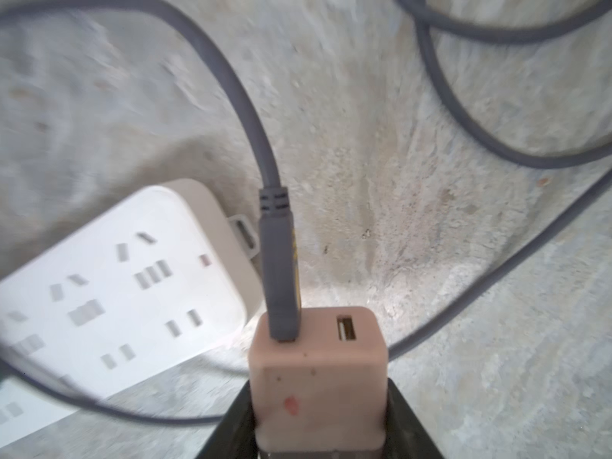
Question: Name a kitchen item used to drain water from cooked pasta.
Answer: A colander

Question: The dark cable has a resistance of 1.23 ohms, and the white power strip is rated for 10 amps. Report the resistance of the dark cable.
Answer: The dark cable has a resistance of 1.23 ohms.

Question: Estimate how far from the lens the spot at pixel <505, 90> is. Roughly is fine.
Answer: I'd estimate 0.12 meters.

Question: how much further is the white power strip @ <98, 298> than the pink USB adapter @ <319, 357> from the cam
Roughly is fine.
Answer: by 0.06 meters

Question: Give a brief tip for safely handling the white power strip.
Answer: Keep it dry and avoid touching the slots.

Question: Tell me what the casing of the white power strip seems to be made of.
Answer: The power strip's casing seems to be made of plastic.

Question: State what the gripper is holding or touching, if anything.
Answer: The gripper is holding a small pink block-shaped adapter with a dark cable plugged into it.

